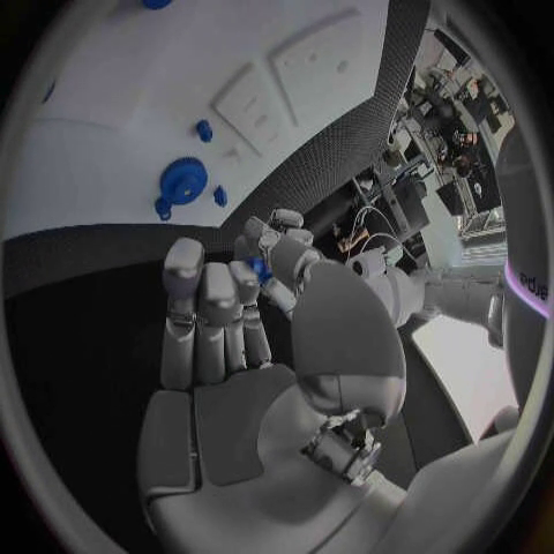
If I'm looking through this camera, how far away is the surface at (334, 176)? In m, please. ~0.450 m
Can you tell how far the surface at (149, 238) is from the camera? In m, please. ~0.218 m
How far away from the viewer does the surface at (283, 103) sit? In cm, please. ~14.3 cm
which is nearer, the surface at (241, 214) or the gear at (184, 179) The gear at (184, 179)
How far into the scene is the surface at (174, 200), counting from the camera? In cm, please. ~16.4 cm
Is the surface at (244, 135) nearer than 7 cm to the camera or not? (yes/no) No
